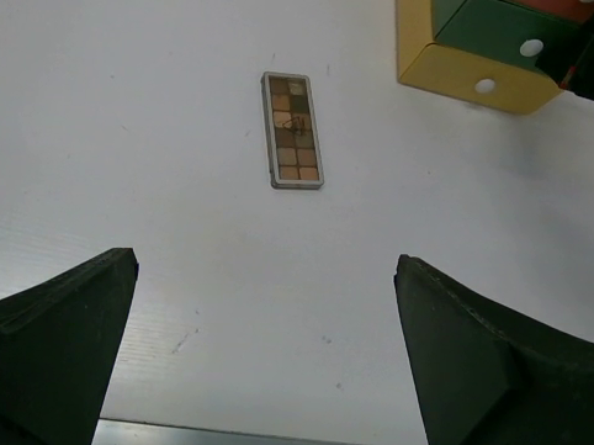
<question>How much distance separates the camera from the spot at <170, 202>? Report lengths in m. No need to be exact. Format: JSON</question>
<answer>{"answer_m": 0.43}</answer>
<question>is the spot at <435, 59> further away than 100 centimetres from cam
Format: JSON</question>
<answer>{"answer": false}</answer>
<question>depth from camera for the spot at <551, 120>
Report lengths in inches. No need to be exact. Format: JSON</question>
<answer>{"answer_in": 25}</answer>
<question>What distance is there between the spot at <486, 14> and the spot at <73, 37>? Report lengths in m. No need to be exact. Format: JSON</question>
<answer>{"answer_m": 0.40}</answer>
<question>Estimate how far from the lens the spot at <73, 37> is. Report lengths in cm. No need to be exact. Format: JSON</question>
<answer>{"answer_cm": 46}</answer>
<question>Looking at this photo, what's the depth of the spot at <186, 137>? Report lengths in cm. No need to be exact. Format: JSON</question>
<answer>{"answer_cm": 46}</answer>
